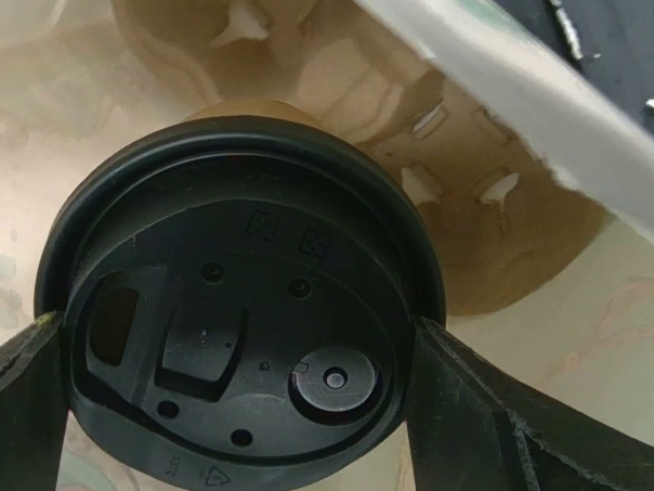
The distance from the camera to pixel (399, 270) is 141 mm.
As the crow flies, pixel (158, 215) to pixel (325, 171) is 34 mm.
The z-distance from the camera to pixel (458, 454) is 115 mm.
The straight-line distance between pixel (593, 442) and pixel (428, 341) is 48 mm.
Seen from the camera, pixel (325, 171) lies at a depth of 139 mm.
